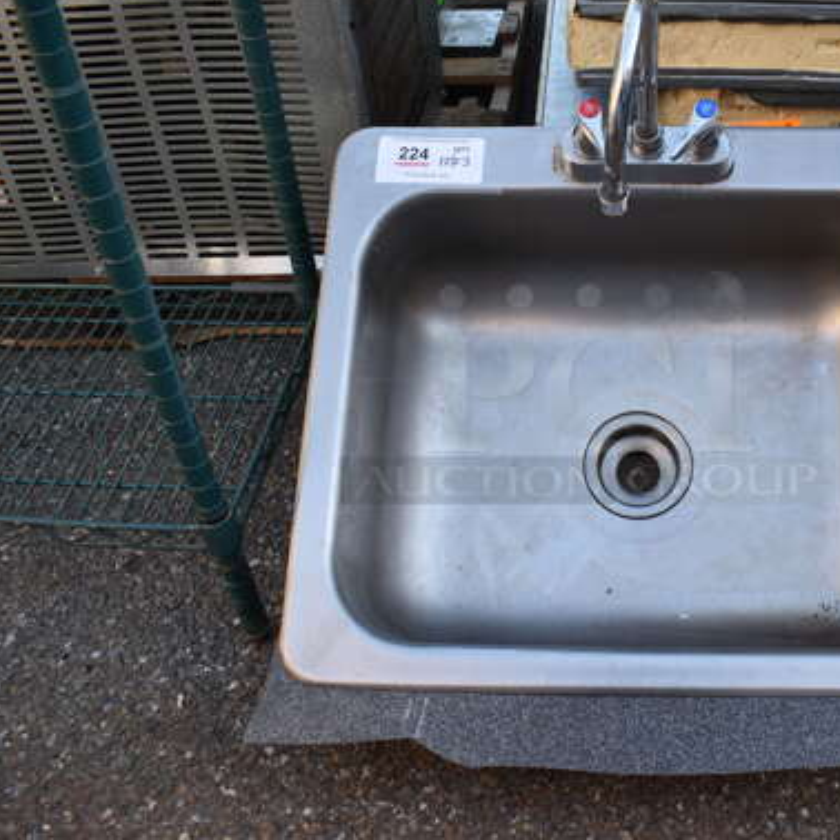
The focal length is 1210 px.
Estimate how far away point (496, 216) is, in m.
1.143
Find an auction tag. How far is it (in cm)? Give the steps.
Location: (430, 158)
Edge pixels: (378, 158), (483, 161)
Size in pixels = sqrt((483 - 378)^2 + (161 - 158)^2) = 105 px
Actual size ≈ 9.8 cm
Depth = focal length * actual size / size in pixels = 1210 * 9.8 / 105 = 112.9 cm
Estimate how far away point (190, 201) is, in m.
1.488
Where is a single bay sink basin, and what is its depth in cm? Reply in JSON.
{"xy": [643, 430], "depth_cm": 116.7}
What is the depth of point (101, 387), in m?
1.544
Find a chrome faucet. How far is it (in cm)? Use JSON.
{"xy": [632, 96], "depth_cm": 101.0}
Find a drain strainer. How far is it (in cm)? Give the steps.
Location: (638, 465)
Edge pixels: (585, 452), (692, 478)
Size in pixels = sqrt((692 - 585)^2 + (478 - 452)^2) = 110 px
Actual size ≈ 10.5 cm
Depth = focal length * actual size / size in pixels = 1210 * 10.5 / 110 = 115.5 cm
